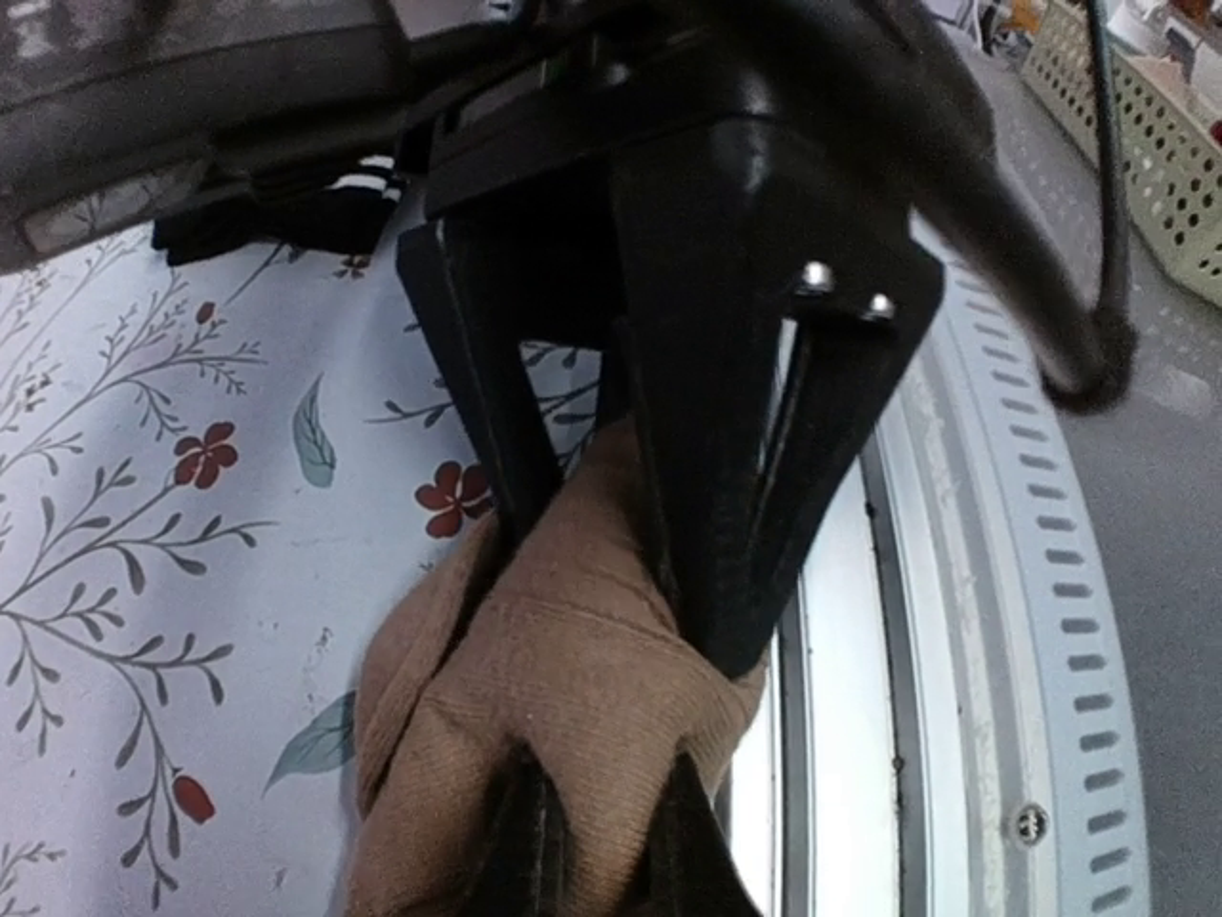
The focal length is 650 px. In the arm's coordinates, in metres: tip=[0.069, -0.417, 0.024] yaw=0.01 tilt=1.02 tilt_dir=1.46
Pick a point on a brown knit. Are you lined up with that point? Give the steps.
Brown knit: pixel (569, 663)
Going straight down, the gripper lands at: (607, 779)
Gap right in the picture ≈ -0.009 m
Gap up in the picture ≈ 0.014 m
Picture right, in the arm's axes = (cos(yaw), sin(yaw)) = (cos(0.01), sin(0.01)) = (1.000, 0.010)
Picture up, in the arm's axes = (-sin(yaw), cos(yaw)) = (-0.010, 1.000)
Move = gap right × picture right + gap up × picture up = -0.009 × (1.000, 0.010) + 0.014 × (-0.010, 1.000) = (-0.009, 0.014) m
Target = tip + move = (0.069, -0.417) + (-0.009, 0.014) = (0.060, -0.403) m
Length of the move = √((-0.009)² + 0.014²) = 0.017 m
Lined up (within 0.02 m)? 0.017 < 0.02, so yes
